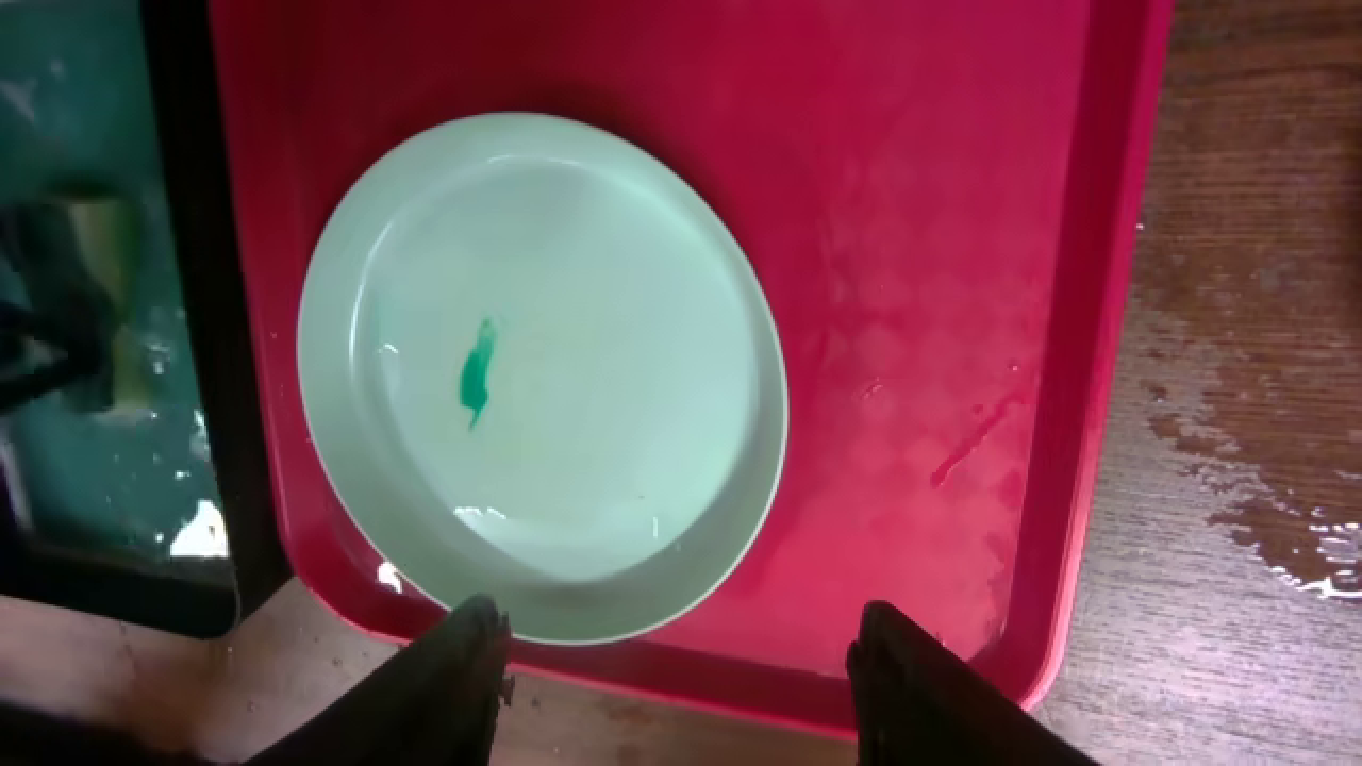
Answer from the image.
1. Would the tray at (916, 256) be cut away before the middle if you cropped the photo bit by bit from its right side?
yes
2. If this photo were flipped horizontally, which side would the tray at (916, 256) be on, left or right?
left
